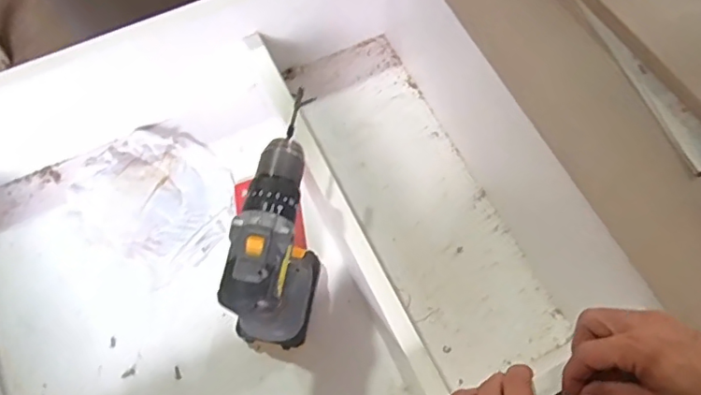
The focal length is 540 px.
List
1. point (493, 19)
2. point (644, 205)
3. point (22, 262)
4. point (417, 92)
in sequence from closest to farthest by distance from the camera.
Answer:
point (644, 205), point (493, 19), point (22, 262), point (417, 92)

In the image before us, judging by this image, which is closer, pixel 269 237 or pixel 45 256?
pixel 269 237

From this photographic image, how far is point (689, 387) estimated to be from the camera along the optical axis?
0.380 meters

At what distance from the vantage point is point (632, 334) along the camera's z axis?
40.9cm

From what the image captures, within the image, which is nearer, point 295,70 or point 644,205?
point 644,205

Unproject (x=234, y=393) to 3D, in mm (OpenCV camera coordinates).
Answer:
(-130, 220, 609)

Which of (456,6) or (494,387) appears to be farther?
(456,6)

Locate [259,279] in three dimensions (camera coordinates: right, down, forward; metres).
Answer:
(-0.074, 0.066, 0.442)

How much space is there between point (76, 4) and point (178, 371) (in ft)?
2.905

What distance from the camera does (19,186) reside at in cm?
68.7

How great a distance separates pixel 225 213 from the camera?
0.680 m

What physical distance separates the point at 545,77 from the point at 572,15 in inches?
3.55

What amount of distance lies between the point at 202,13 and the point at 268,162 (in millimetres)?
239

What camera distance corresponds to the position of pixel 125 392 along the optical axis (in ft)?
1.960

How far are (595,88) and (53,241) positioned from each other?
0.642m

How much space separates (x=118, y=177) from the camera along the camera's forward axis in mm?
683

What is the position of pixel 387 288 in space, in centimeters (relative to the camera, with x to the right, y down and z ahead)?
(3.8, 9.3, 55.6)

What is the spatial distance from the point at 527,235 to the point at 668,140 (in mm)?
200

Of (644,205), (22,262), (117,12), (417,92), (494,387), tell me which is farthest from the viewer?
(117,12)

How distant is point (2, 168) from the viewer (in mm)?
673

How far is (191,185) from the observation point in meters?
0.688

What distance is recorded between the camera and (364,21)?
74.5cm

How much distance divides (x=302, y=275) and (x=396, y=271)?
12.3cm
